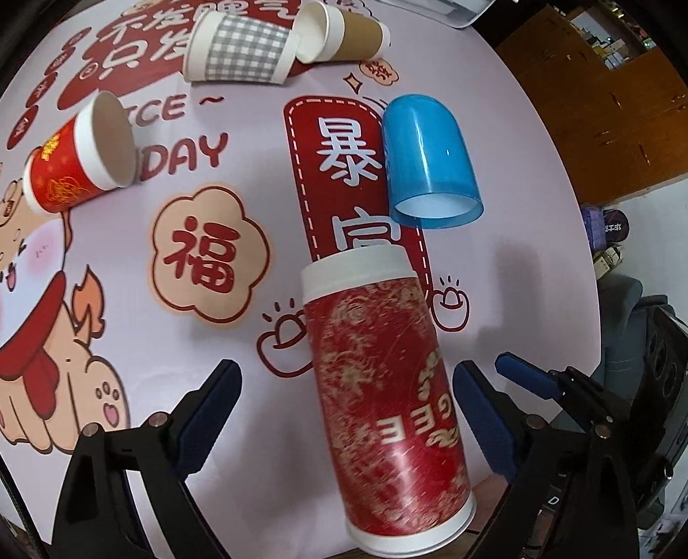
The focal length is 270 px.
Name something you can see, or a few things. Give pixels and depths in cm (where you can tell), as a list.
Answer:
- blue plastic cup (428, 163): 16.4 cm
- small red paper cup (79, 161)
- grey checked cup (239, 49)
- brown cup (345, 32)
- tall red cup (385, 387): 10.2 cm

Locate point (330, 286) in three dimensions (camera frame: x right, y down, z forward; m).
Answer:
(-0.006, 0.003, 0.121)

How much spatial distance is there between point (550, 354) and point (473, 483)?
7.37 inches

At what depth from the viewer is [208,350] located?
0.151 meters

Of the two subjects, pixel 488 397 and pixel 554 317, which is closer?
pixel 488 397

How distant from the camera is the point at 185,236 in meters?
0.157

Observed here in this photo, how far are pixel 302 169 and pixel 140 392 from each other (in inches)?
7.68

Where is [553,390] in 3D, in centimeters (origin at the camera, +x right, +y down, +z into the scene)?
(15.1, 7.8, 14.2)

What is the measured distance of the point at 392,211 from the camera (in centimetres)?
19.3

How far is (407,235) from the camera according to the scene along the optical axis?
213mm

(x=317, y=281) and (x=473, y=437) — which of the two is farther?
(x=473, y=437)

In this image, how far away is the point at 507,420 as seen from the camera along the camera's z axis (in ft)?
0.219

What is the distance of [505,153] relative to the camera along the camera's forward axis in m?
0.298

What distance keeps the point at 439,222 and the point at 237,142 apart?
0.176m

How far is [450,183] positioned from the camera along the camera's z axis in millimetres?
162

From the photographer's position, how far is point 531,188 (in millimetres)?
308

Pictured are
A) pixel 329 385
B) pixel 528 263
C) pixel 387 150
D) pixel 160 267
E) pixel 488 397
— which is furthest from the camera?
pixel 528 263

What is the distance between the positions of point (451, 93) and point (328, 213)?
10.75 inches
